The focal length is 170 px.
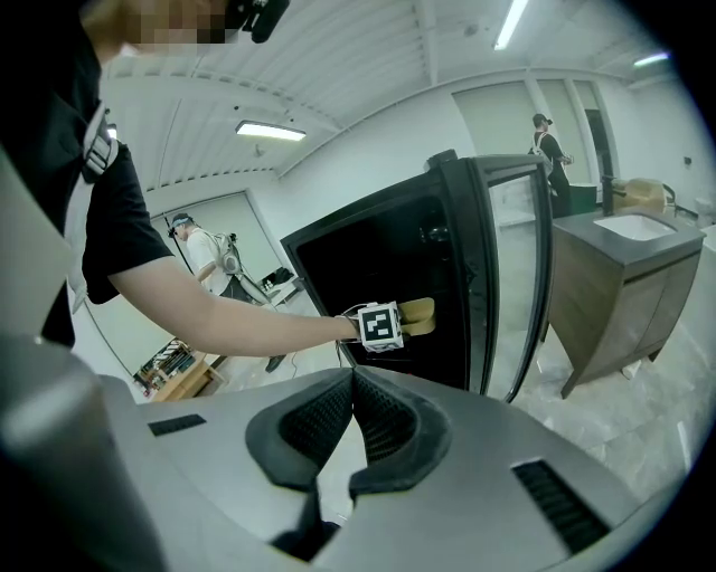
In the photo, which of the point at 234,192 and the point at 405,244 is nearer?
the point at 405,244

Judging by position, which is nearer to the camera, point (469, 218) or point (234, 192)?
point (469, 218)

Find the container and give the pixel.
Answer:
(421, 313)

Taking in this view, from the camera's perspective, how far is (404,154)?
2.653 meters

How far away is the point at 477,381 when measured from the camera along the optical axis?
0.312m

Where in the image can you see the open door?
[509, 268]

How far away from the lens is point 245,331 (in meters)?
0.212

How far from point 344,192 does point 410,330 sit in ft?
12.190

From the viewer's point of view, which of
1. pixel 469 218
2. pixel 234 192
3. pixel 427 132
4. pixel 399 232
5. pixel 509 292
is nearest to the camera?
pixel 469 218

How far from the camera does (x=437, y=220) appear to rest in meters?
0.269

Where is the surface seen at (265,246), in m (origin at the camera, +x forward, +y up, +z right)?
(3.539, 0.843, -2.083)

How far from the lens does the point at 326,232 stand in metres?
0.326

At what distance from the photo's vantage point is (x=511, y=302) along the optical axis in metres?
1.145

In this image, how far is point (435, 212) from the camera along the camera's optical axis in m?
0.261

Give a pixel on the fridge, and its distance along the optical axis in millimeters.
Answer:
(380,268), 430 millimeters

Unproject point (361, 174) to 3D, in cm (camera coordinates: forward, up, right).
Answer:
(313.6, 223.8, 9.8)

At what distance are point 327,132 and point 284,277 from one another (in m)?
3.300

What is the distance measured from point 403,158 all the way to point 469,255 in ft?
11.371

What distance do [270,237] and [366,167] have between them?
2.623m

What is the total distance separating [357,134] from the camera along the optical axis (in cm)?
274.8
